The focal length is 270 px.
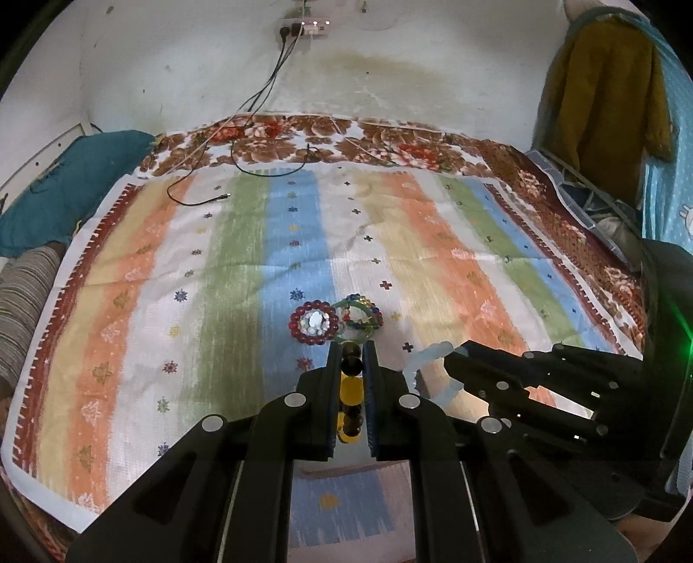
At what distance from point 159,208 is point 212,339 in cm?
41.4

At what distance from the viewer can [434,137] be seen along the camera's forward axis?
92.1 cm

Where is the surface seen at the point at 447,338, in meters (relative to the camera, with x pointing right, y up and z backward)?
(0.146, -0.080, -0.379)

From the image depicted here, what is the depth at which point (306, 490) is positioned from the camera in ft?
0.71

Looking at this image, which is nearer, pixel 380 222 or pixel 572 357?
pixel 572 357

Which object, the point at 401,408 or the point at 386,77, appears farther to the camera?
the point at 386,77

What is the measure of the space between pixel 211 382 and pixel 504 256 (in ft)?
2.08

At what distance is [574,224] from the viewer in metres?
0.78

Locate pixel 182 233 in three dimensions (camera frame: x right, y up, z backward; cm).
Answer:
(-34.5, 10.7, -45.7)

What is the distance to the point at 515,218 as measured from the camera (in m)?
0.73

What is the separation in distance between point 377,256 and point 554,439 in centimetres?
42.4

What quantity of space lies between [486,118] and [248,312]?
122.2 centimetres

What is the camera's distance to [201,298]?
360 mm

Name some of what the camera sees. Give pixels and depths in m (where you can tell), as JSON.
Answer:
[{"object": "teal pillow", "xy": [60, 186]}, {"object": "black cable", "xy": [243, 171]}, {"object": "pale blue bead bracelet", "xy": [427, 368]}, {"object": "floral blanket", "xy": [302, 143], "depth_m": 0.781}, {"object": "striped bedspread", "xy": [433, 242], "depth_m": 0.532}, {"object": "mustard garment", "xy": [607, 95]}]

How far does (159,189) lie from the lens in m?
0.56

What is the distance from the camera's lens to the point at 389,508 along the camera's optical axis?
0.675 ft

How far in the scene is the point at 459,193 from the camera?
0.73m

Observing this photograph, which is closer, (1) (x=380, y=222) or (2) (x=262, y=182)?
(1) (x=380, y=222)
